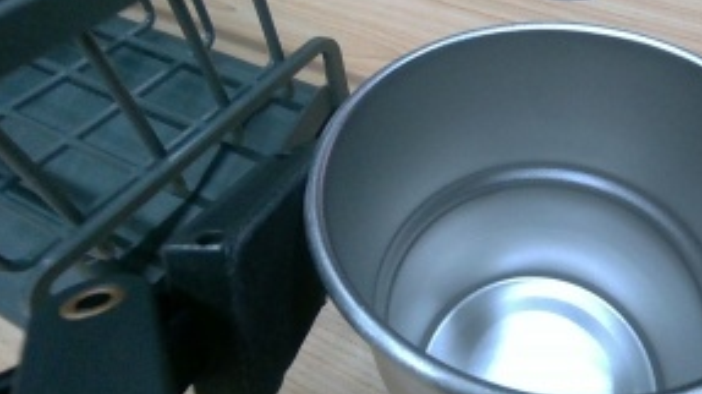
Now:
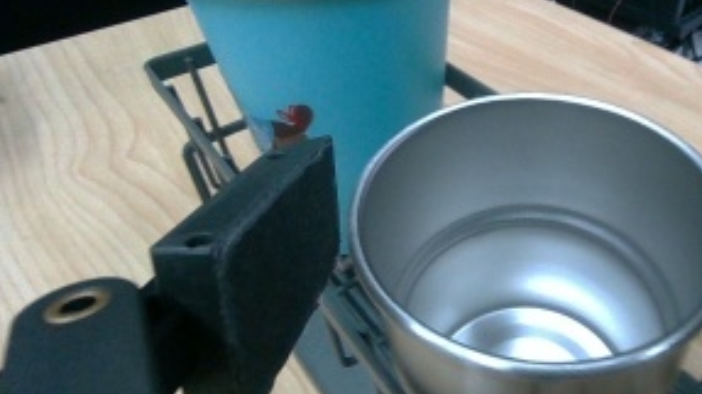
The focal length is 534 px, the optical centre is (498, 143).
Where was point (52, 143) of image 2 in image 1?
out of view
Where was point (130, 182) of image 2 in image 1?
out of view
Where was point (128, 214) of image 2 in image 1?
out of view
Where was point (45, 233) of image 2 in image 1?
out of view
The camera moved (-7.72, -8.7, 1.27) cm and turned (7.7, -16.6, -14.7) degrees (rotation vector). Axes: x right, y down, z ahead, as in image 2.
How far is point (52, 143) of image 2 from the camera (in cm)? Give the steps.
Same point in image 1: out of view, so can't triangulate
Estimated depth ~ 32.8 cm
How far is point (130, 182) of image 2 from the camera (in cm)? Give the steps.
Same point in image 1: out of view, so can't triangulate
Estimated depth ~ 30.1 cm
